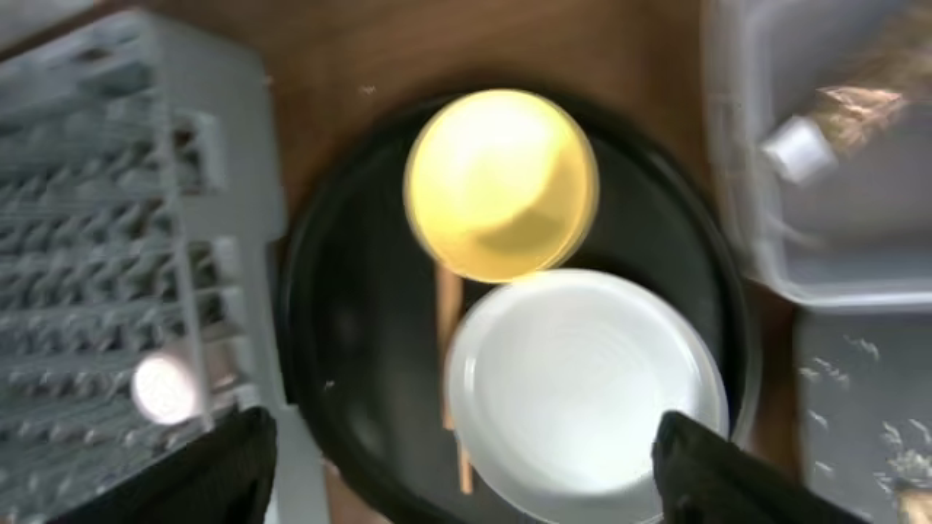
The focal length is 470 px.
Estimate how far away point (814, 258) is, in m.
0.275
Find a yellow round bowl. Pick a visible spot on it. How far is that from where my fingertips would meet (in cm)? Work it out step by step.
Where the fingertips would meet: pixel (460, 434), depth ≈ 9.5 cm
Yellow round bowl: pixel (500, 172), depth ≈ 33.3 cm
Ahead = object depth − fingertip depth = 33.3 − 9.5 = 23.8 cm
Right of the fingertips ≈ 2.7 cm
Down from the fingertips ≈ -9.7 cm
Total distance = √(ahead² + right² + down²) = √(23.8² + 2.7² + (-9.7)²) = 25.8 cm
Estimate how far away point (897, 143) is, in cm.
25.5
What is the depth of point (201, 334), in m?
0.348
